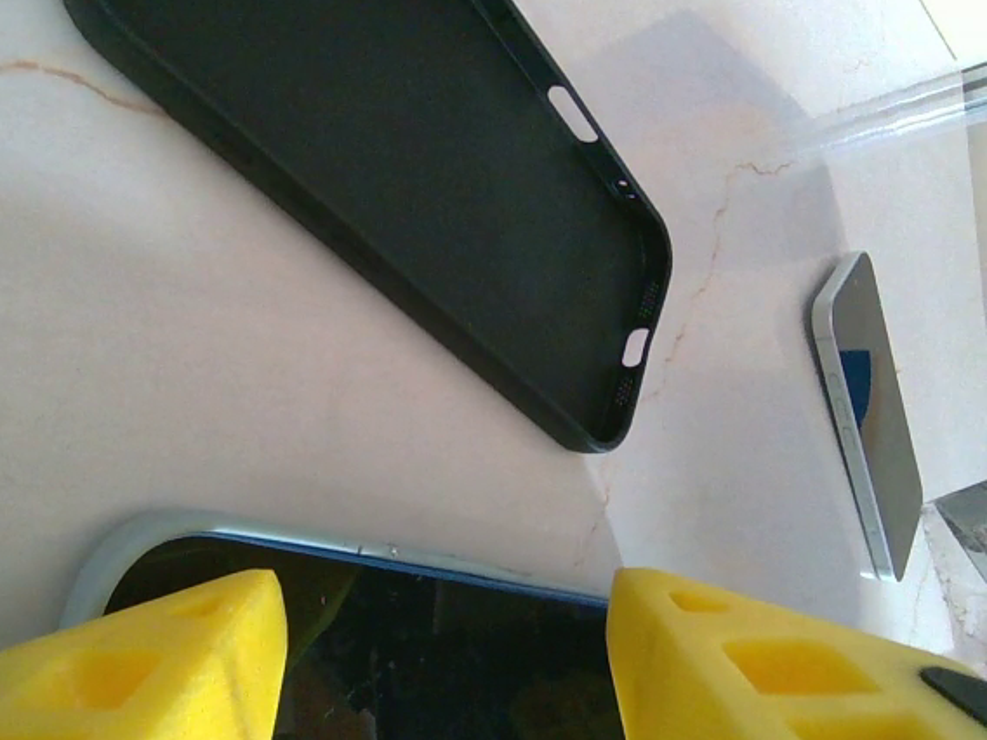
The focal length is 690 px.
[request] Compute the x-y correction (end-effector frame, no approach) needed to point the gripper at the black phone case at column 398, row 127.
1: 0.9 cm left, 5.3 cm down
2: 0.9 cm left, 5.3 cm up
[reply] 2
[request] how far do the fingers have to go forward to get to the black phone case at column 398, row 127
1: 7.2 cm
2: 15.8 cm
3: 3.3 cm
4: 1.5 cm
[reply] 1
